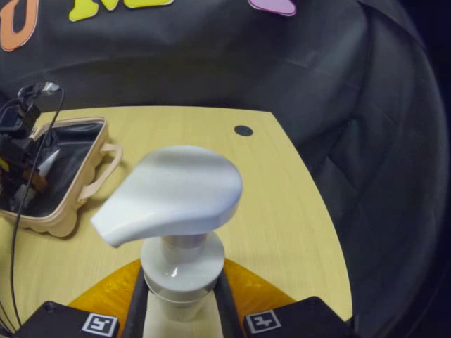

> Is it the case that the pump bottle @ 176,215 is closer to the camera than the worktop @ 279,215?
yes
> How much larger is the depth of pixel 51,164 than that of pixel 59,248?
4.9 in
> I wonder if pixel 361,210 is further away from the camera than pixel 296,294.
yes
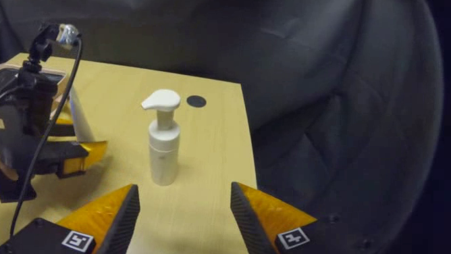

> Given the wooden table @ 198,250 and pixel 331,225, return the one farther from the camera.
the wooden table @ 198,250
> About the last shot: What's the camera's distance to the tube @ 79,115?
11.4 in
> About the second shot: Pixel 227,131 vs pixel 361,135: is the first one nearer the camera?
yes
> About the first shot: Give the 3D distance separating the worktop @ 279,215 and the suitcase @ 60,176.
18.3 in
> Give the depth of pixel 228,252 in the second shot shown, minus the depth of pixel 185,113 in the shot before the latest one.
-14.5 in
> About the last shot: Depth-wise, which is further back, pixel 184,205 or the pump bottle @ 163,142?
pixel 184,205
